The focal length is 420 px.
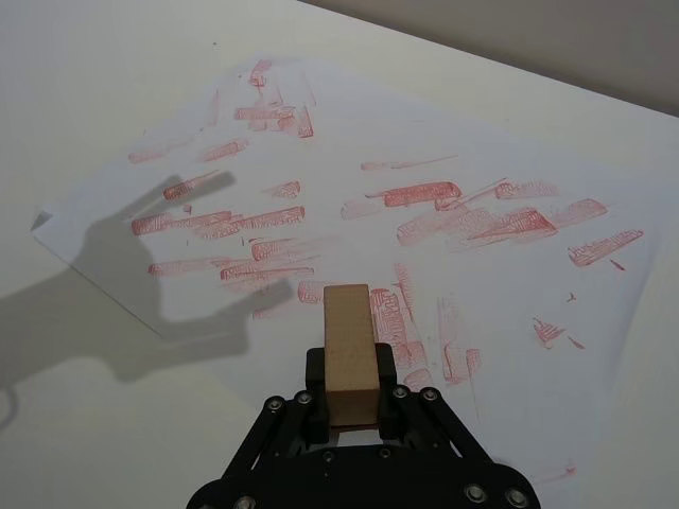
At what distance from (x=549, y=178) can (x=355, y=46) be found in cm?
16.4

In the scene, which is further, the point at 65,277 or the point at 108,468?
the point at 65,277

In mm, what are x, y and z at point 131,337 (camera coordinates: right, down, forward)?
(-107, 42, 210)

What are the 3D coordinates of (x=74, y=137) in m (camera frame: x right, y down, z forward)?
(-0.190, -0.084, 0.294)

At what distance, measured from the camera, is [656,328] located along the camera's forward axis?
0.607ft

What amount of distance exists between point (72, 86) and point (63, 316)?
20.0 cm

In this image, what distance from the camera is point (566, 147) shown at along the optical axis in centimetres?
22.7

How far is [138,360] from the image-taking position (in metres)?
0.20

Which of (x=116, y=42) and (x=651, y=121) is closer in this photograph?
(x=651, y=121)

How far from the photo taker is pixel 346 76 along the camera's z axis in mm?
283

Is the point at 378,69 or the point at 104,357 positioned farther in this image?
the point at 378,69

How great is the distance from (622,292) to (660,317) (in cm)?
1.8

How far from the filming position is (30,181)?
0.916 feet

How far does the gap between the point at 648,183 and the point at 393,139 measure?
0.448 ft

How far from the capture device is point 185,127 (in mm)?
282

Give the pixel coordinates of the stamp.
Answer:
[349,339]

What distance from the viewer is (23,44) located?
1.148 feet

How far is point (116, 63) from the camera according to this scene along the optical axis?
32.5 centimetres
